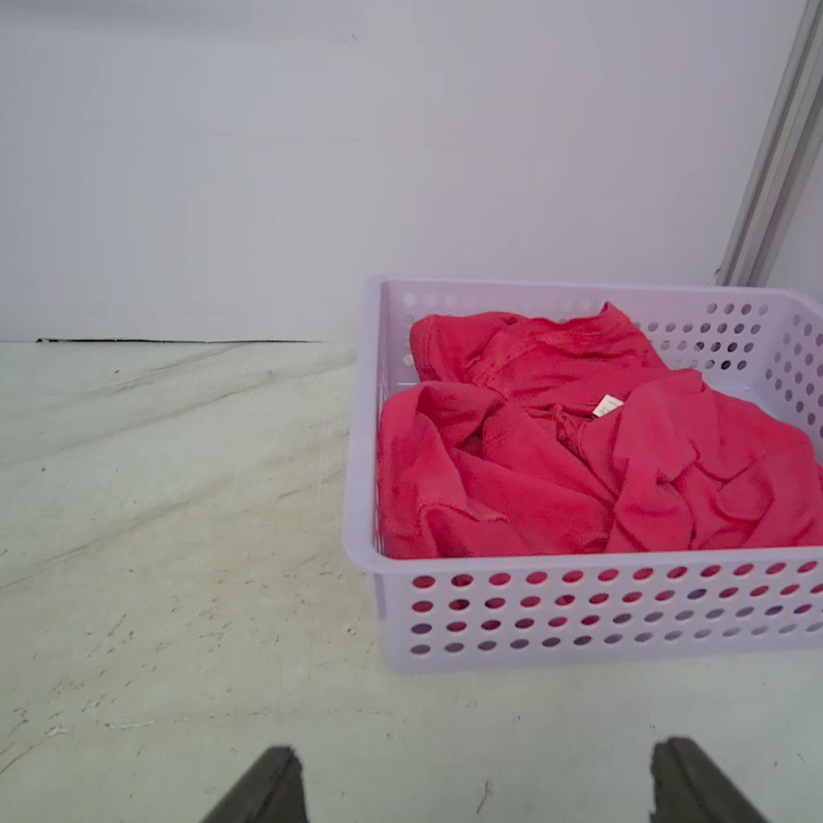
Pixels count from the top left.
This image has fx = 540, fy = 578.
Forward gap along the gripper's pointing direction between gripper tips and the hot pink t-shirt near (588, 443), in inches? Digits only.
9.3

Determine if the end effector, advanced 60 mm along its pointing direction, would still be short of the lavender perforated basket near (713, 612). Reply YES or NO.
YES

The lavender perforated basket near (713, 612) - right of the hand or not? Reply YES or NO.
YES

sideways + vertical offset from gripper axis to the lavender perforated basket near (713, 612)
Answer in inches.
right by 4.1, down by 3.0

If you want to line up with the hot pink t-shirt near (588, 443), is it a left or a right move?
right

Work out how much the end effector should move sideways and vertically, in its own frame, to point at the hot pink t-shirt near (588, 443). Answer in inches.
right by 2.6, down by 1.9

